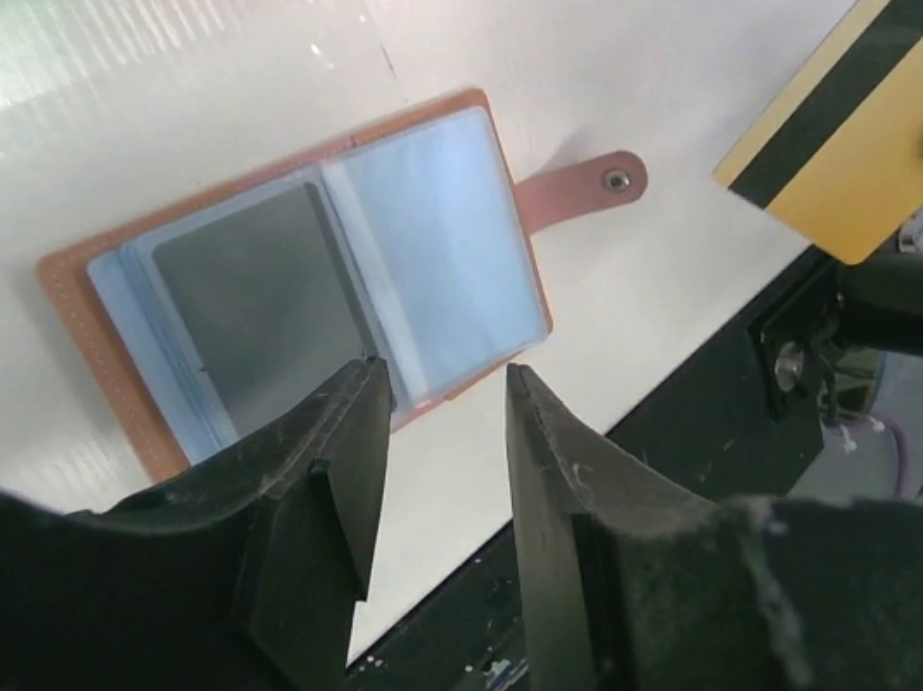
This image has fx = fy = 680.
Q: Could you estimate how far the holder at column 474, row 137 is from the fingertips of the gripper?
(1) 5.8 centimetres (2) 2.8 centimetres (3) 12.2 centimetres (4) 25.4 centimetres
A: 3
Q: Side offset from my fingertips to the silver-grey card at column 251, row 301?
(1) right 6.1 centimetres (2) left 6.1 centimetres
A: 2
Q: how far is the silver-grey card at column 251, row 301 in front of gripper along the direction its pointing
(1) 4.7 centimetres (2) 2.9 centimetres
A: 1
